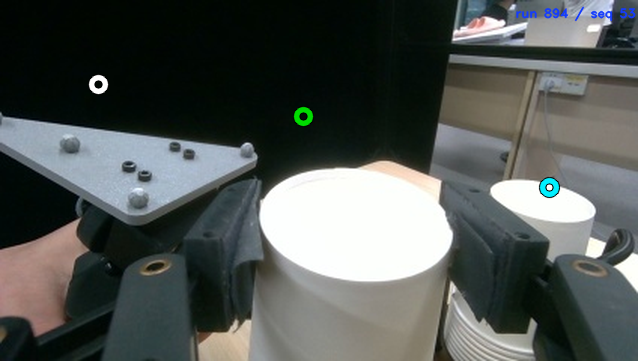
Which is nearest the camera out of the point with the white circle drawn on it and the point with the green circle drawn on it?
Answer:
the point with the white circle drawn on it
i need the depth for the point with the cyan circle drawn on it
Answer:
207 millimetres
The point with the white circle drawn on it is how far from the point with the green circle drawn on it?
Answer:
642 millimetres
